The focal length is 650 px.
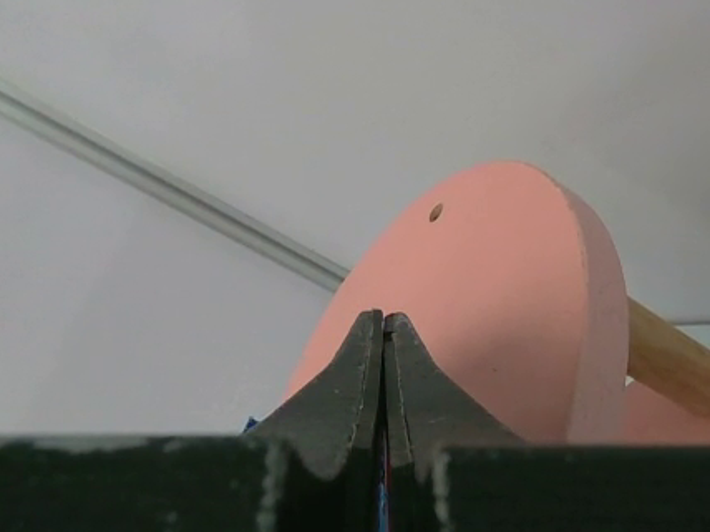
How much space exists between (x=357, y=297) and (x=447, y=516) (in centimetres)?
24.9

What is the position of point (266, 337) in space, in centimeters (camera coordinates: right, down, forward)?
(-11.2, 9.1, 83.7)

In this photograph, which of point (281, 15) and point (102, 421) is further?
point (102, 421)

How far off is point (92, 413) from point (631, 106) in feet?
2.130

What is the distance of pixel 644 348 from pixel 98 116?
60.6 centimetres

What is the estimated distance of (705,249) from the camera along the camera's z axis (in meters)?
0.439

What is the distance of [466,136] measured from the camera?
1.410 ft

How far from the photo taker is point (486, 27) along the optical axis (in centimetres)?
32.8

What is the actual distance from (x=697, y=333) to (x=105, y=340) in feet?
2.036

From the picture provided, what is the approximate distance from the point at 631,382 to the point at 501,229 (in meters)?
0.187

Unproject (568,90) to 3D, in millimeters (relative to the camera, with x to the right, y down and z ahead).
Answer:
(117, -96, 347)

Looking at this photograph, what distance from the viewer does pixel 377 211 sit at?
615 mm

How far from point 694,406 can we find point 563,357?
18.2 centimetres

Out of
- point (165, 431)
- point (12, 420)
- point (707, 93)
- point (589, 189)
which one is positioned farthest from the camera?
point (165, 431)

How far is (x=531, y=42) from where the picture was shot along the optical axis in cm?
32.4

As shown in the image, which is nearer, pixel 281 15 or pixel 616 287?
pixel 616 287

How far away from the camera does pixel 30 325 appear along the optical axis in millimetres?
725

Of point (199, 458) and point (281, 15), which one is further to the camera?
point (281, 15)

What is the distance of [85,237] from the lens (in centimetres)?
76.0

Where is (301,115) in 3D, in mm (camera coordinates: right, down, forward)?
(-41, -117, 502)

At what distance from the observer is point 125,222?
78.0 centimetres

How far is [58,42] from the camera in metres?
0.562

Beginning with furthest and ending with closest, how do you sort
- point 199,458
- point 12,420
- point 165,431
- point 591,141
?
point 165,431 > point 12,420 > point 591,141 > point 199,458
